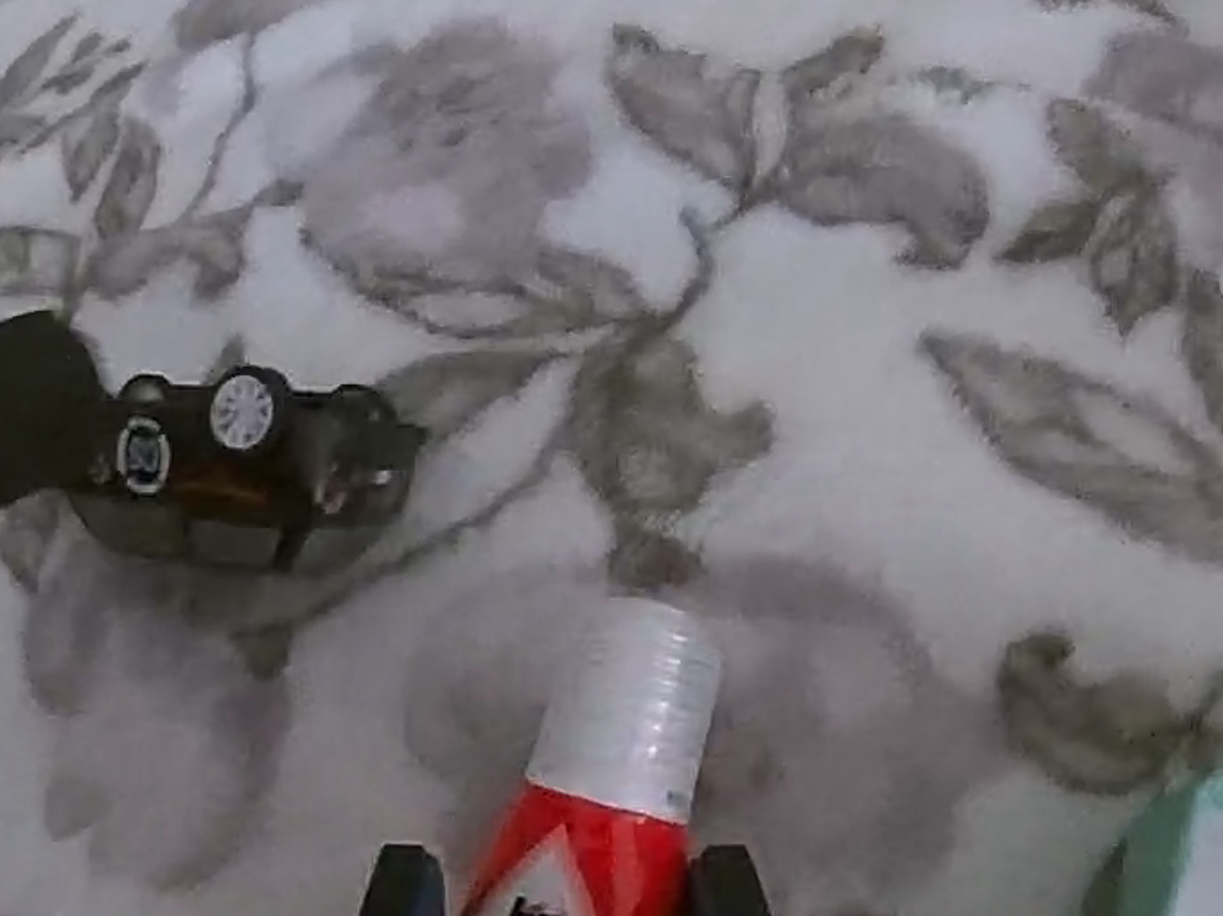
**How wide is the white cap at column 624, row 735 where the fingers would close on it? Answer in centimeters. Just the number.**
2.0

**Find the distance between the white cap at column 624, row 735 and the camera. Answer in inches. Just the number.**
5.0

